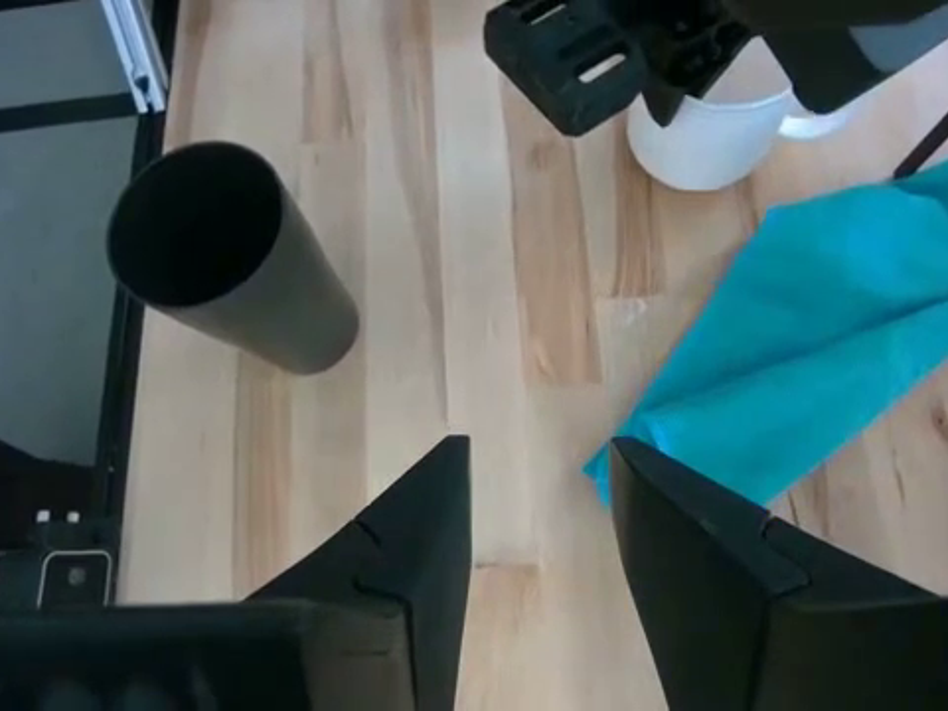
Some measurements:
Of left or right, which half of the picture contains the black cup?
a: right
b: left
b
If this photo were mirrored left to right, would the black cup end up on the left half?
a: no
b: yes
a
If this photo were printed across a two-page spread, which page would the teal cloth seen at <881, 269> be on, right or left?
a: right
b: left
a
